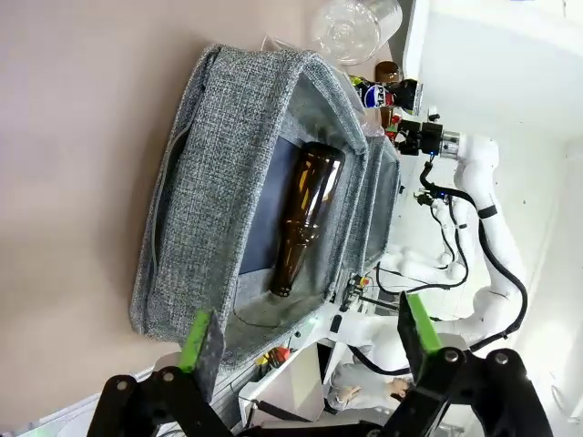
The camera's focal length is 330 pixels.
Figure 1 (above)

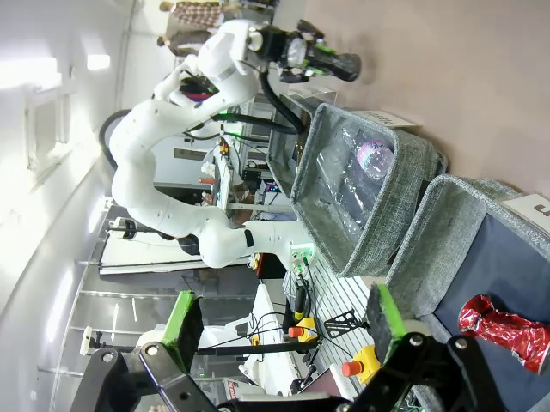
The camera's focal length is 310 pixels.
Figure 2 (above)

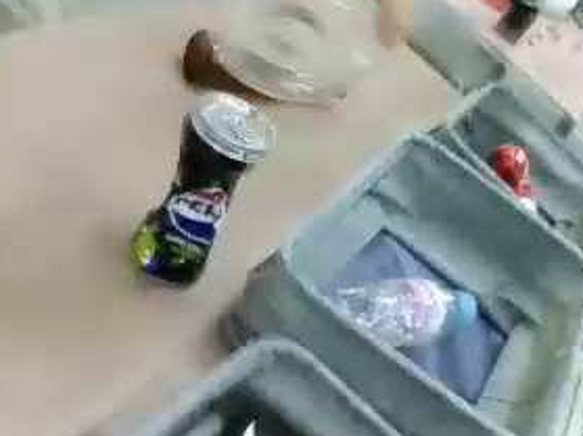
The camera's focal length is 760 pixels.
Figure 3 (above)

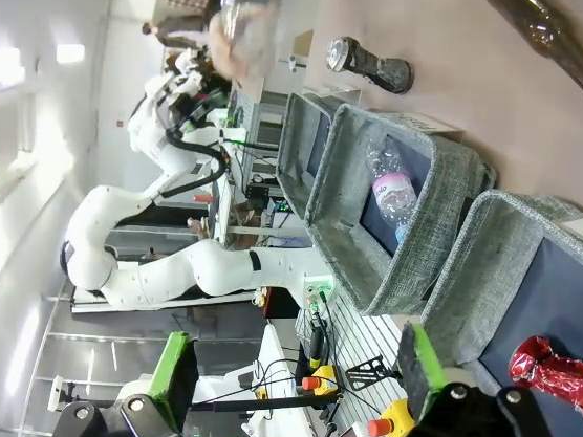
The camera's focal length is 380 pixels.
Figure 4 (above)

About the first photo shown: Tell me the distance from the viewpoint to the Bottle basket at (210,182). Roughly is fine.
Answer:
About 184 mm from the camera.
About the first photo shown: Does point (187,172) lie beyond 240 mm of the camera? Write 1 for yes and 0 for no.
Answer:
0
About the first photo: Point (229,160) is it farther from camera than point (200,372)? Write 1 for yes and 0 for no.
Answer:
1
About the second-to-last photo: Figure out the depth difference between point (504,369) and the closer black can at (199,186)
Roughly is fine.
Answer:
by 158 mm
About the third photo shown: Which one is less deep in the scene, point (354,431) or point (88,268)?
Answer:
It looks like point (354,431) is nearer.
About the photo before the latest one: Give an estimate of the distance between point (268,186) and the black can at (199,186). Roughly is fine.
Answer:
204 mm
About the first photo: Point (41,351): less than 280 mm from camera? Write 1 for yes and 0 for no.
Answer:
1
